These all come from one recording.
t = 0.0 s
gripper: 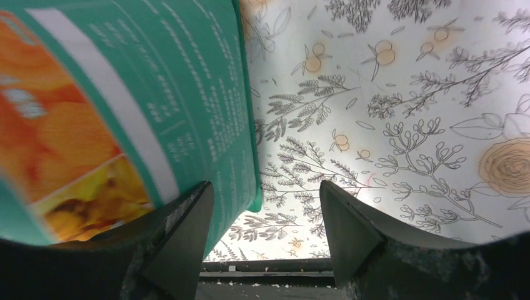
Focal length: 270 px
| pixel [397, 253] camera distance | 0.06 m |
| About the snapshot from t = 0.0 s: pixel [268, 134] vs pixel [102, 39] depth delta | 0.13 m |
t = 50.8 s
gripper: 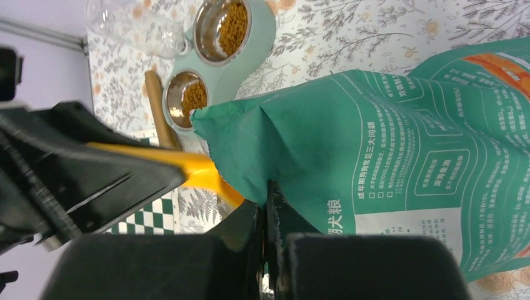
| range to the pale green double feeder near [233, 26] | 0.50 m |
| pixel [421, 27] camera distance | 0.37 m |
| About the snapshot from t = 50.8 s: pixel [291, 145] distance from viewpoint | 0.15 m |
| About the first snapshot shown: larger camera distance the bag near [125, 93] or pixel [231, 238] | pixel [231, 238] |
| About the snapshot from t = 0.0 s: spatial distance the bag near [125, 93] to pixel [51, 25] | 0.03 m |
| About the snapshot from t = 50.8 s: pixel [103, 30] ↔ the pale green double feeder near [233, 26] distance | 0.21 m |
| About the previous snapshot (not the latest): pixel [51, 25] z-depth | 0.10 m |
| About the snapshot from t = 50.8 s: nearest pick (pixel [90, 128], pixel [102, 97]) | pixel [90, 128] |
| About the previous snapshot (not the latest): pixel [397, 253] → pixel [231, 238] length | 0.29 m |
